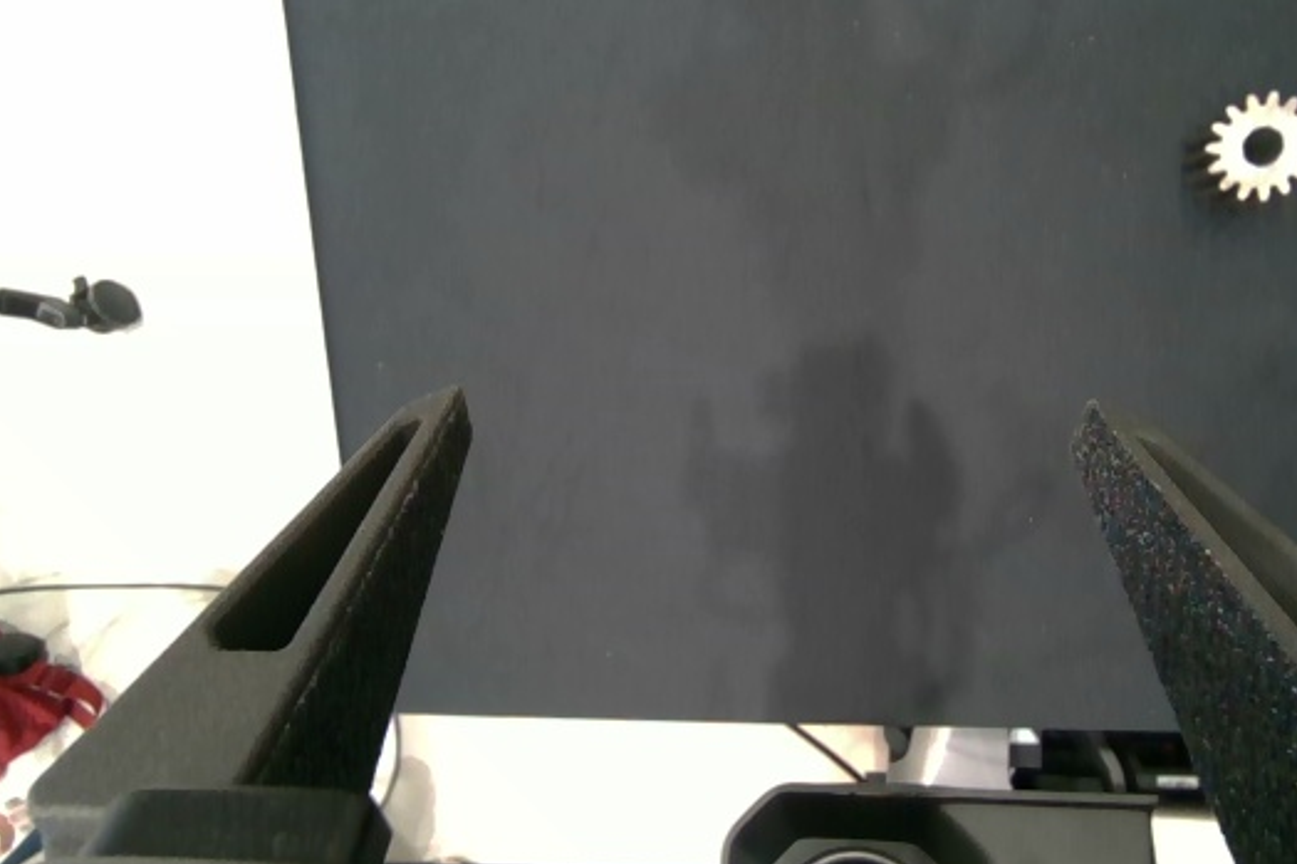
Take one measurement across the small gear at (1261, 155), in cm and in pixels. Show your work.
Physical size ≈ 4.0 cm
Opposite edges: (1257, 196), (1268, 95)
Apparent size = √((1268 - 1257)² + (196 - 95)²) = 102 px
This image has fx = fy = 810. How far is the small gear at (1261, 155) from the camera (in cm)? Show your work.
Depth = focal length × physical size / apparent size = 810 × 4.0 / 102 = 31.8 cm
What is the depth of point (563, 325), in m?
0.41
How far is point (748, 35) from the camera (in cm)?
37.5
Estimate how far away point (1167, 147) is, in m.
0.35
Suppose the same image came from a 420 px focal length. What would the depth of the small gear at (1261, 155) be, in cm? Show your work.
Depth = focal length × physical size / apparent size = 420 × 4.0 / 102 = 16.5 cm
